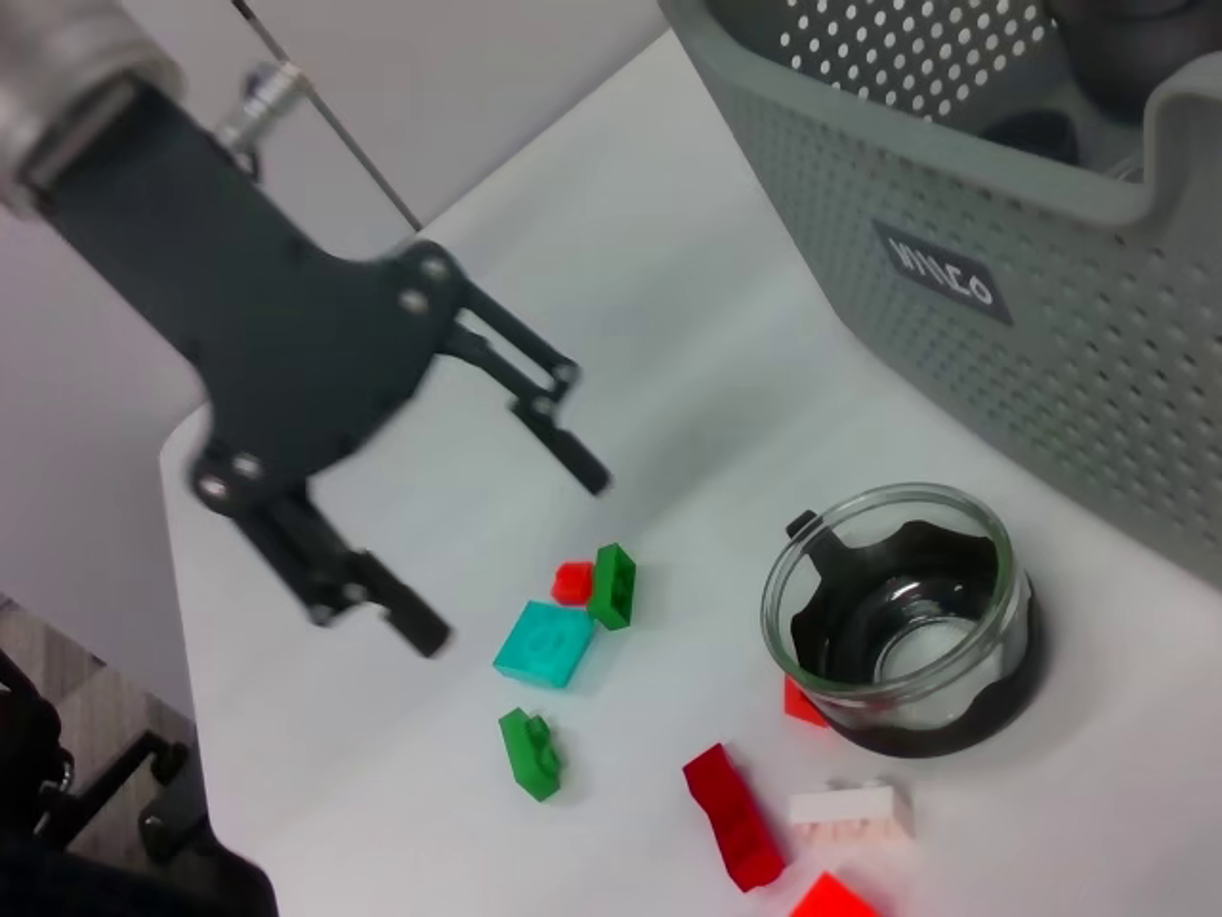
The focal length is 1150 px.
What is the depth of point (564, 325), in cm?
61.2
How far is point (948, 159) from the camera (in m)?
0.260
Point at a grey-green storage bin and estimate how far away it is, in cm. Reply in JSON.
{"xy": [1037, 291], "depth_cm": 27.8}
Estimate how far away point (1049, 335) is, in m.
0.291
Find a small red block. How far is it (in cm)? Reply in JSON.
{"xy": [575, 577], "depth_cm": 45.6}
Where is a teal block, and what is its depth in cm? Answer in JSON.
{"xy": [548, 639], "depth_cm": 44.3}
